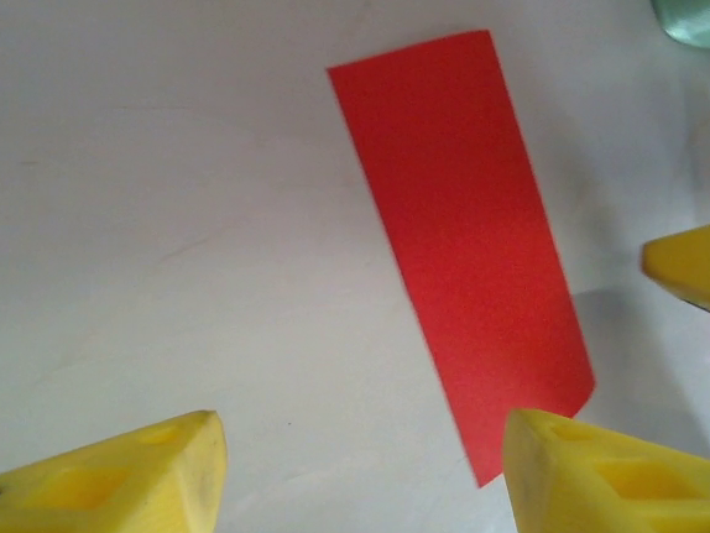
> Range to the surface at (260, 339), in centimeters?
It's about 16.8 cm away.
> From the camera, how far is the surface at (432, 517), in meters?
Close to 0.208 m.
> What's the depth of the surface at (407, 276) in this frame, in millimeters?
205 mm or so.
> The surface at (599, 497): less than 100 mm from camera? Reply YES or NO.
YES
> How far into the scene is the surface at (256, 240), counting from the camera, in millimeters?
It's roughly 168 mm from the lens.
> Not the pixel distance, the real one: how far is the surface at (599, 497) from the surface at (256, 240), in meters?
Around 0.131 m, point to point.
